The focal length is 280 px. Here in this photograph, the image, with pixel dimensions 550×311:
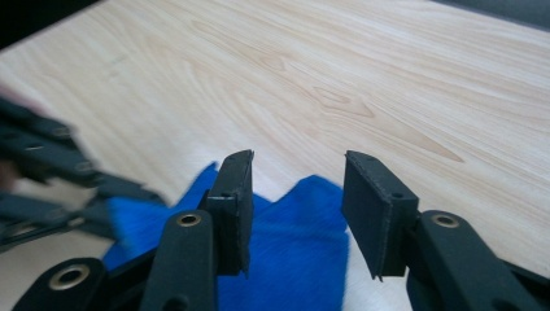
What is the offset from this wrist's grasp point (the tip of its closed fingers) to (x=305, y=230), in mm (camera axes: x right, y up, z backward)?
(11, -41, -68)

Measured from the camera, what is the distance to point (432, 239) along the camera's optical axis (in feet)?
0.20

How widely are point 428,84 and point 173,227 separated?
253 millimetres

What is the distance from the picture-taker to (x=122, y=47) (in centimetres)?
33.1

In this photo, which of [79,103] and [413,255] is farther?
[79,103]

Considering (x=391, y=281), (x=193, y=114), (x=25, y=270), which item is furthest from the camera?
(x=193, y=114)

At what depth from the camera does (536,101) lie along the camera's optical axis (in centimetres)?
22.4

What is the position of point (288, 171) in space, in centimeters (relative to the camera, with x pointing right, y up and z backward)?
(1.1, -1.2, -21.2)

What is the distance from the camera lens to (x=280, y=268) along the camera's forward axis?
0.556 feet

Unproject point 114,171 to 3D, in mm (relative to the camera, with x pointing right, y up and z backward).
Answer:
(-130, -14, -229)

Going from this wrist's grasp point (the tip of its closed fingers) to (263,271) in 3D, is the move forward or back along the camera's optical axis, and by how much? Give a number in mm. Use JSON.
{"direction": "forward", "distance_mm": 57}

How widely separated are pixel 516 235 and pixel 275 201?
150mm

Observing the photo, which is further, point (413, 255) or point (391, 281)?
point (391, 281)

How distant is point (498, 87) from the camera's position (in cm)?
23.7

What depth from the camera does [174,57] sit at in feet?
1.01

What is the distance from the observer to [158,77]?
0.957ft

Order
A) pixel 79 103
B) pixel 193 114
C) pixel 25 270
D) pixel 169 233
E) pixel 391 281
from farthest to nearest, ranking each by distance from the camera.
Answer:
pixel 79 103
pixel 193 114
pixel 25 270
pixel 391 281
pixel 169 233

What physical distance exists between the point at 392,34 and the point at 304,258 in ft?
0.81

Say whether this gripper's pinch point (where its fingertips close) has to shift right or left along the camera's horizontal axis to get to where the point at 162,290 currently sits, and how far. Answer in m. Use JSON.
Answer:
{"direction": "left", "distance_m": 0.028}

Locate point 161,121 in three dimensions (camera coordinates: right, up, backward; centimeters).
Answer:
(-10.2, 3.1, -25.5)

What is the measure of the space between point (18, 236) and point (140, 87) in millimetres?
197

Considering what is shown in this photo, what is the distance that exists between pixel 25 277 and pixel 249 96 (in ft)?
0.69

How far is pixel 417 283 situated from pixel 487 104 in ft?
0.74

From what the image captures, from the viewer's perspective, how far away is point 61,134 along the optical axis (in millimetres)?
146

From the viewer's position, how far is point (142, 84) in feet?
0.94

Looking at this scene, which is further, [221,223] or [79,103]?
[79,103]

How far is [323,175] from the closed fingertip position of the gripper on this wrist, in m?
0.10
